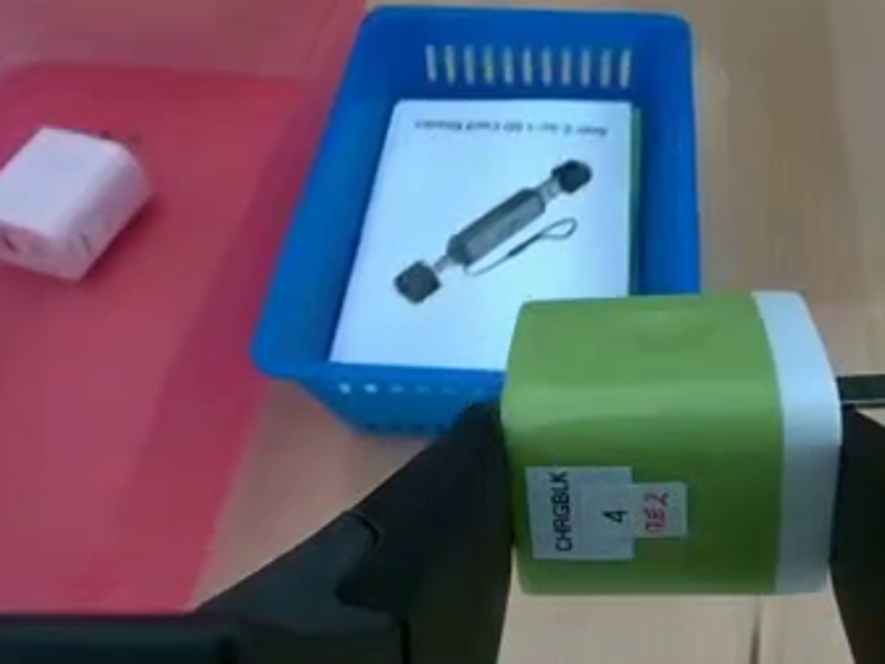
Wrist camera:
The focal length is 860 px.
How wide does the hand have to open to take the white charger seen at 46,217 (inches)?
2 inches
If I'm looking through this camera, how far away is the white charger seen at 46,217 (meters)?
0.28 meters
